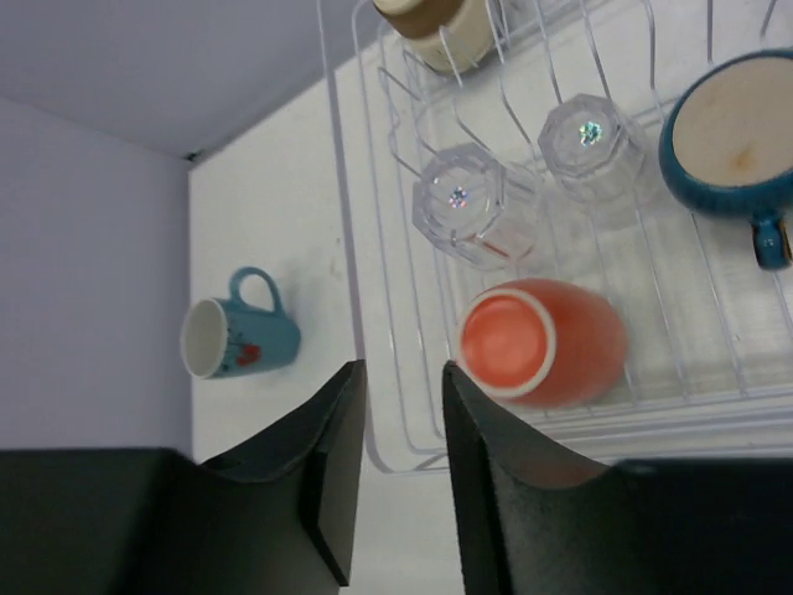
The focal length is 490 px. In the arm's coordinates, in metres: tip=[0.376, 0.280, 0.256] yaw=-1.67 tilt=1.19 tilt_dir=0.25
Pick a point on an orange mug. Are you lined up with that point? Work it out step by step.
Orange mug: at (540, 341)
Going straight down, the gripper lands at: (591, 377)
Gap right in the image: about -0.006 m
Gap up in the image: about 0.017 m
Image right, in the arm's axes = (cos(yaw), sin(yaw)) = (cos(-1.67), sin(-1.67)) = (-0.099, -0.995)
Image up, in the arm's axes = (-sin(yaw), cos(yaw)) = (0.995, -0.099)
Move = gap right * image right + gap up * image up = -0.006 * (-0.099, -0.995) + 0.017 * (0.995, -0.099) = (0.018, 0.004) m
Goal = tip + move = (0.376, 0.280) + (0.018, 0.004) = (0.394, 0.284) m
Distance to move = sqrt(0.018^2 + 0.004^2) = 0.018 m
Lined up (within 0.02 m)? 0.018 < 0.02, so yes
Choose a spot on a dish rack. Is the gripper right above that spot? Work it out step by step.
Dish rack: at (706, 389)
Going straight down, the gripper lands at: (591, 377)
Gap right in the image: about 0.044 m
Gap up in the image: about -0.007 m
Image right, in the arm's axes = (cos(yaw), sin(yaw)) = (cos(-1.67), sin(-1.67)) = (-0.099, -0.995)
Image up, in the arm's axes = (-sin(yaw), cos(yaw)) = (0.995, -0.099)
Move = gap right * image right + gap up * image up = 0.044 * (-0.099, -0.995) + (-0.007) * (0.995, -0.099) = (-0.011, -0.043) m
Goal = tip + move = (0.376, 0.280) + (-0.011, -0.043) = (0.365, 0.237) m
Distance to move = sqrt((-0.011)^2 + (-0.043)^2) = 0.044 m
Lined up (within 0.02 m)? 0.044 >= 0.02, so no
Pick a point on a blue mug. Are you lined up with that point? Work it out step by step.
Blue mug: at (232, 337)
Going straight down, the gripper lands at: (591, 377)
Gap right in the image: about -0.327 m
Gap up in the image: about 0.044 m
Image right, in the arm's axes = (cos(yaw), sin(yaw)) = (cos(-1.67), sin(-1.67)) = (-0.099, -0.995)
Image up, in the arm's axes = (-sin(yaw), cos(yaw)) = (0.995, -0.099)
Move = gap right * image right + gap up * image up = -0.327 * (-0.099, -0.995) + 0.044 * (0.995, -0.099) = (0.076, 0.321) m
Goal = tip + move = (0.376, 0.280) + (0.076, 0.321) = (0.452, 0.601) m
Distance to move = sqrt(0.076^2 + 0.321^2) = 0.330 m
Lined up (within 0.02 m)? 0.330 >= 0.02, so no
